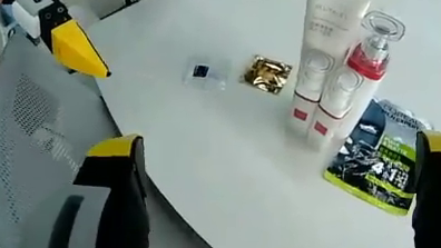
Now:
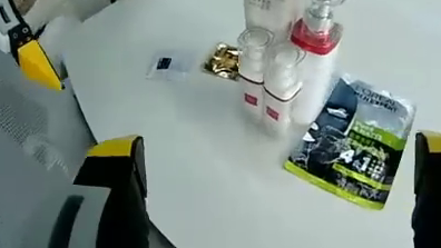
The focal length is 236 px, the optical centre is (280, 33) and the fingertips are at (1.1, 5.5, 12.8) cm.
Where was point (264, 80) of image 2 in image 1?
[321, 99]
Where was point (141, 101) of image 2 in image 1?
[179, 107]
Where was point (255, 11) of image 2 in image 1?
[316, 36]
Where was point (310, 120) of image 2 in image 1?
[346, 135]
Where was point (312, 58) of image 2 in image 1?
[367, 83]
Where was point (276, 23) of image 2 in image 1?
[335, 49]
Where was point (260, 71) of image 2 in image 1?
[317, 91]
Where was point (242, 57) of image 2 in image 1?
[300, 75]
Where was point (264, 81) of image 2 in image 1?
[320, 100]
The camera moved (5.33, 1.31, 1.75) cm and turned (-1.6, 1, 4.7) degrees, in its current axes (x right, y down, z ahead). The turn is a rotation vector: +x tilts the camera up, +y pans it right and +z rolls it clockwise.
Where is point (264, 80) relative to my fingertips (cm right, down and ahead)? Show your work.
In image 1: (321, 99)
Lens distortion: small
Without the rotation = (321, 99) rotated by (1.6, -1, -4.7) degrees = (321, 88)
Shift in x = 321 - 264 = 57 px
Pixels from centre = 321 - 280 = 41 px
Depth = (focal length * move right - pixels from centre * move ahead) / shift = (236 * 5.33 - 41 * 1.75) / 57 = (1257.88 - 71.75) / 57 = 1186.13 / 57 = 20.8 cm
Right of the camera = (x - centre x) * depth / focal length = (264 - 280) * 20.8 / 236 = -1.4 cm
Down from the camera = (y - centre y) * depth / focal length = (80 - 33) * 20.8 / 236 = 4.1 cm
Offset = (right, down, depth) - fingertips = (-1.4, 4.1, 20.8) - (1.1, 5.5, 12.8) = (-2.5, -1.4, 8.0) cm
Would closing now pinch that exact spot? no
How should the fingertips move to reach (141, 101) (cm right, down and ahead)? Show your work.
In image 1: (179, 107)
Lens distortion: too large to triangulate
Estimated depth ≈ 27.1 cm
Right of the camera ≈ -18.8 cm
Down from the camera ≈ 9.3 cm
Offset = (right, down, depth) - fingertips = (-18.8, 9.3, 27.1) - (1.1, 5.5, 12.8) = (-19.9, 3.8, 14.3) cm
Would closing now pinch that exact spot? no
